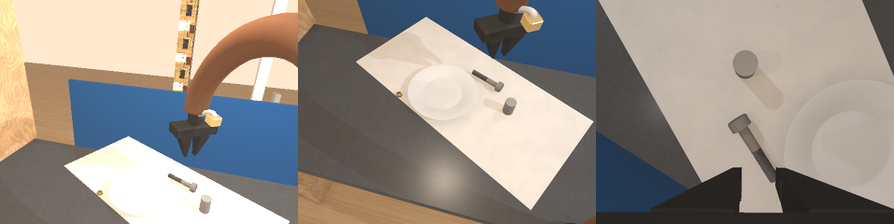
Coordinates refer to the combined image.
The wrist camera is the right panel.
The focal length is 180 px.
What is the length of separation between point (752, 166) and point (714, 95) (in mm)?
121

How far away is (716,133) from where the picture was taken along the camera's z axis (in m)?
0.270

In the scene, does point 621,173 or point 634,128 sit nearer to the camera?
point 634,128

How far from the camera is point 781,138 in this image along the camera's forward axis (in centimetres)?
27.2

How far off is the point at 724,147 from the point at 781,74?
137 mm

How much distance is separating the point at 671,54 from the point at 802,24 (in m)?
0.189

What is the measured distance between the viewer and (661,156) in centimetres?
27.4

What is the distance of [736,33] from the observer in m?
0.255

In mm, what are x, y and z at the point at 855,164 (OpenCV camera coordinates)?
(166, 79, 272)

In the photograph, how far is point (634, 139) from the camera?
0.271 meters

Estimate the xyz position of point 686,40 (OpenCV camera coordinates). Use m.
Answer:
(-0.083, -0.100, 0.256)

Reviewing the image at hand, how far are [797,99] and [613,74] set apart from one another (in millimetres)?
267

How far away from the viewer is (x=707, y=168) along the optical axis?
10.86 inches

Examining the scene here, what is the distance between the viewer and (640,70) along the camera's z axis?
0.852 feet

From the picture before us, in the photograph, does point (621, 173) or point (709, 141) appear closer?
point (709, 141)

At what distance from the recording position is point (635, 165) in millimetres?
738
